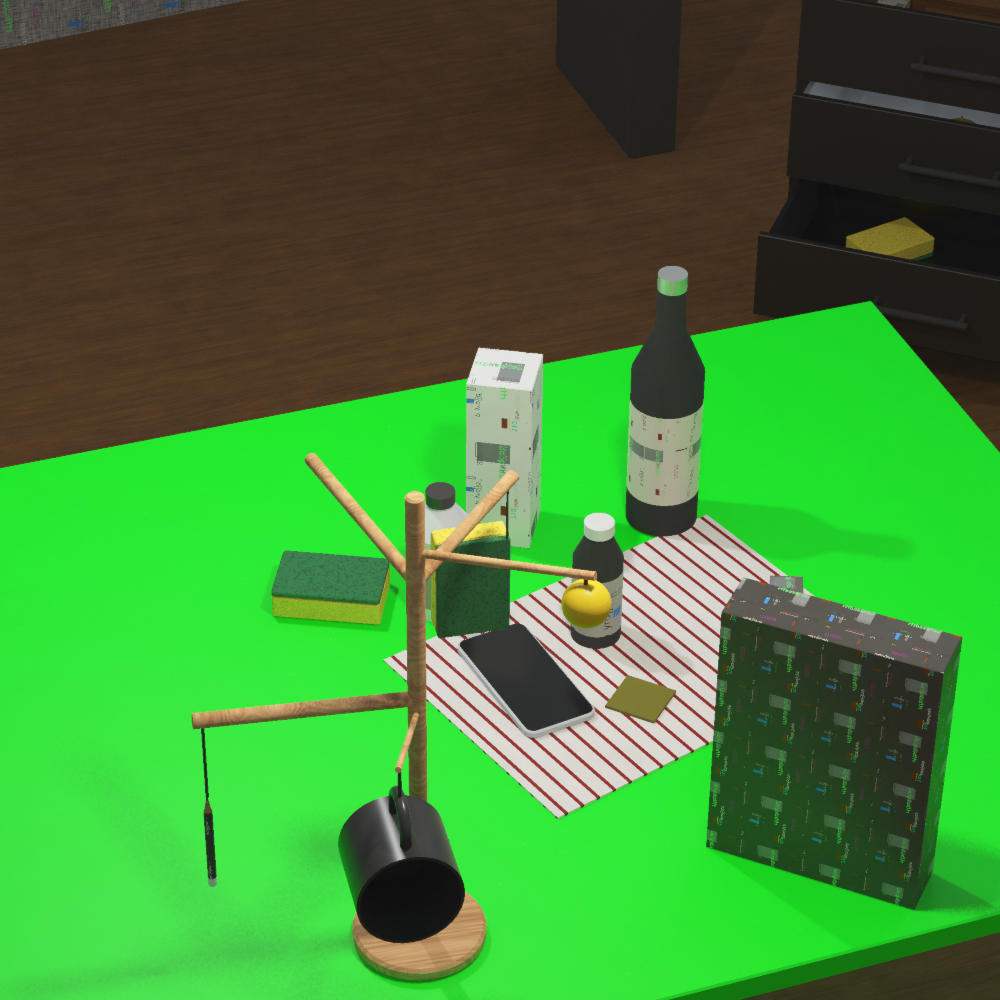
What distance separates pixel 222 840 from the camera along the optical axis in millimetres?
2755

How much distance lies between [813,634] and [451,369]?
203.3cm

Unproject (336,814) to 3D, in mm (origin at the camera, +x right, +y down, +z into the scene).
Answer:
(-153, 294, 2785)

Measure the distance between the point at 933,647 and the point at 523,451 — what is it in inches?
24.86

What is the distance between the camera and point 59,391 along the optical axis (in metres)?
4.486

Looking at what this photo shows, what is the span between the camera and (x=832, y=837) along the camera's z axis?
2.680 meters

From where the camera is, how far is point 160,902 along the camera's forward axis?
2.688m

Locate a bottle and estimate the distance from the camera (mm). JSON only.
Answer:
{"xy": [610, 574], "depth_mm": 2930}

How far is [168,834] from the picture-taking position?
2761 millimetres

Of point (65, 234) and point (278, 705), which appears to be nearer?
point (278, 705)

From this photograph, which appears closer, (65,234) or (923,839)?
(923,839)

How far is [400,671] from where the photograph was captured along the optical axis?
9.681 ft

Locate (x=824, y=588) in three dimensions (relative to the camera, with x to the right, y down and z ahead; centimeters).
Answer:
(33.4, 9.1, 306.9)

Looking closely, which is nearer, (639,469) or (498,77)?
(639,469)

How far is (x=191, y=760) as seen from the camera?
2845 mm

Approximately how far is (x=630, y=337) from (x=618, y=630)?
1.680 metres

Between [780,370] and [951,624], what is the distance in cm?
48.3

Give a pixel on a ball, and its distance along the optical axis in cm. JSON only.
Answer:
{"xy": [586, 604], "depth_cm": 234.3}

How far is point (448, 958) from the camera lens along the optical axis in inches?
102.93
